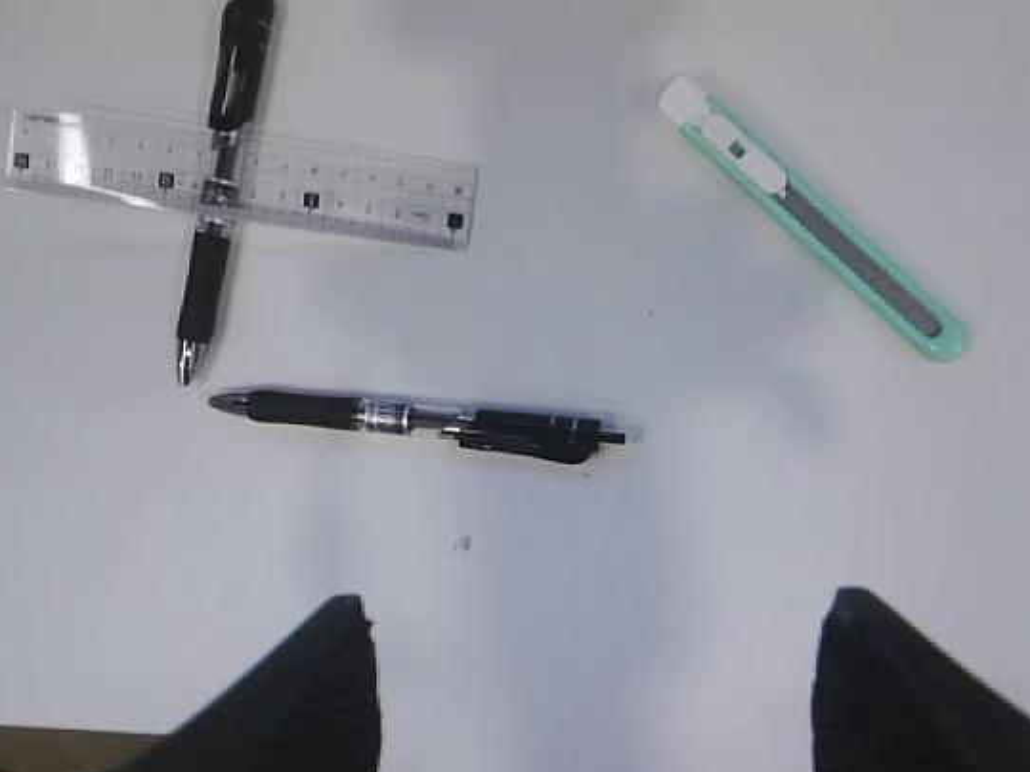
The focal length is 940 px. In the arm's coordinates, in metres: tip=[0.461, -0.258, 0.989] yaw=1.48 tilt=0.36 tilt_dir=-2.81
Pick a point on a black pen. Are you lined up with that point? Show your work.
Black pen: at (537, 434)
Spot straight below the gripper: (667, 438)
Gap right in the picture ≈ -0.042 m
Gap up in the picture ≈ 0.002 m
Picture right, in the arm's axes = (cos(yaw), sin(yaw)) = (cos(1.48), sin(1.48)) = (0.091, 0.996)
Picture up, in the arm's axes = (-sin(yaw), cos(yaw)) = (-0.996, 0.091)
Move = gap right * picture right + gap up * picture up = -0.042 * (0.091, 0.996) + 0.002 * (-0.996, 0.091) = (-0.006, -0.042) m
Goal = tip + move = (0.461, -0.258) + (-0.006, -0.042) = (0.455, -0.300) m
Distance to move = sqrt((-0.006)^2 + (-0.042)^2) = 0.042 m
Lined up (within 0.02 m)? 0.042 >= 0.02, so no
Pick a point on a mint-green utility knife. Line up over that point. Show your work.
Mint-green utility knife: at (702, 119)
Spot straight below the gripper: (667, 438)
Gap right in the picture ≈ 0.011 m
Gap up in the picture ≈ 0.104 m
Picture right, in the arm's axes = (cos(yaw), sin(yaw)) = (cos(1.48), sin(1.48)) = (0.091, 0.996)
Picture up, in the arm's axes = (-sin(yaw), cos(yaw)) = (-0.996, 0.091)
Move = gap right * picture right + gap up * picture up = 0.011 * (0.091, 0.996) + 0.104 * (-0.996, 0.091) = (-0.103, 0.020) m
Goal = tip + move = (0.461, -0.258) + (-0.103, 0.020) = (0.358, -0.238) m
Distance to move = sqrt((-0.103)^2 + 0.020^2) = 0.105 m
Already lined up (within 0.02 m)? 0.105 >= 0.02, so no
